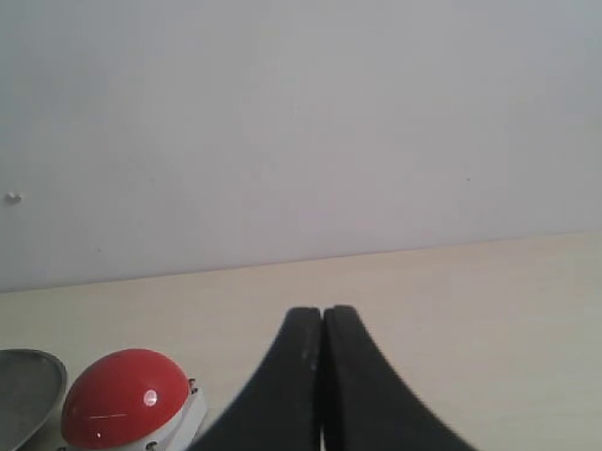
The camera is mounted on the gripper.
Say whether the surface at [307, 200] is located less than 10 inches from the camera that shot this. Answer yes or no. no
closer one? the surface at [328, 168] / the surface at [194, 421] The surface at [194, 421] is closer.
So which is further, the surface at [482, 166] or the surface at [337, 326]? The farther one is the surface at [482, 166].
Which of the surface at [250, 273] or the surface at [525, 326] is the shorter distance from the camera? Closer: the surface at [525, 326]
Distance, the surface at [482, 166] to the surface at [337, 326]? No need to be exact. Somewhere around 25 inches.
Next, the distance between the surface at [194, 421] and the surface at [250, 273]. No need to be exact. About 12 inches, straight-line.
What's the distance between the surface at [307, 200] and the surface at [328, 168]? No need to be exact. They're about 2 inches apart.
